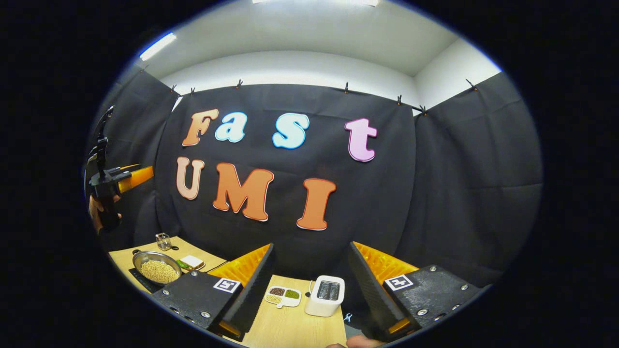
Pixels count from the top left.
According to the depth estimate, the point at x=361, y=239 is 829 millimetres from the camera.
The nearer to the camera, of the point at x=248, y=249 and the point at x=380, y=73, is the point at x=248, y=249.
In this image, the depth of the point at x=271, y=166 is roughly 875 millimetres.
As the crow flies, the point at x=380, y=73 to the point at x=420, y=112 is 1292 millimetres.
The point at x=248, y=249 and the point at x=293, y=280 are 367 millimetres apart.
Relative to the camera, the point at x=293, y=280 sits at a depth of 727 millimetres.
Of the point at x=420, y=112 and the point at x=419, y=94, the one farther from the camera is the point at x=419, y=94.
